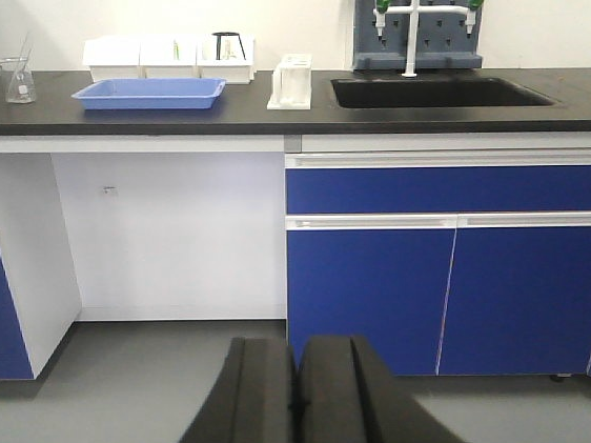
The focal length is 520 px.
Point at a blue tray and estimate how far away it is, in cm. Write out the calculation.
Pixel: (94, 99)
Endpoints: (76, 93), (220, 93)
Apparent span = 220 - 76 = 144 px
Actual span ≈ 32.9 cm
Depth = focal length * actual span / apparent span = 520 * 32.9 / 144 = 118.8 cm
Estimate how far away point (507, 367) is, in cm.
134.6
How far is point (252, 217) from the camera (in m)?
1.568
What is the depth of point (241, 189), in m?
1.532
